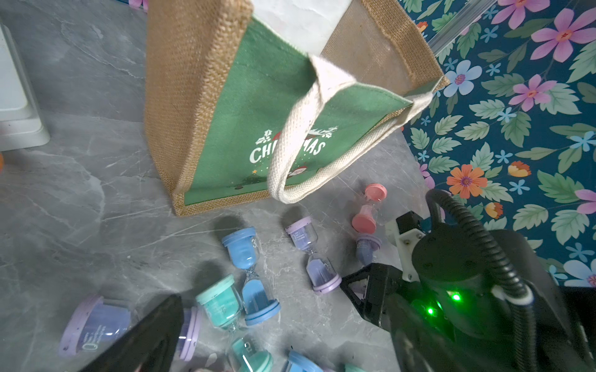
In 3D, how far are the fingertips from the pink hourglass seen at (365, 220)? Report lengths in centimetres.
31.7

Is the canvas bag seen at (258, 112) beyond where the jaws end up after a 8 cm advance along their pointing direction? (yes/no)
Yes.

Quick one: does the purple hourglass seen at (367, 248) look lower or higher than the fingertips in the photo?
Higher.

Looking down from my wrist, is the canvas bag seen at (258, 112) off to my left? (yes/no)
Yes.

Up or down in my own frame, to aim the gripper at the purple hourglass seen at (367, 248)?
down

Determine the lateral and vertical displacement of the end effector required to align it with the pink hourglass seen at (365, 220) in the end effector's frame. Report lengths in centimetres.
14.1 to the right / 13.5 down

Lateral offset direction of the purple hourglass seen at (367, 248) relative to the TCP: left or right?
right

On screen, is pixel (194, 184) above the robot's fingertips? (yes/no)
Yes.

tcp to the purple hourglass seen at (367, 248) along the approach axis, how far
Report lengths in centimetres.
22.8

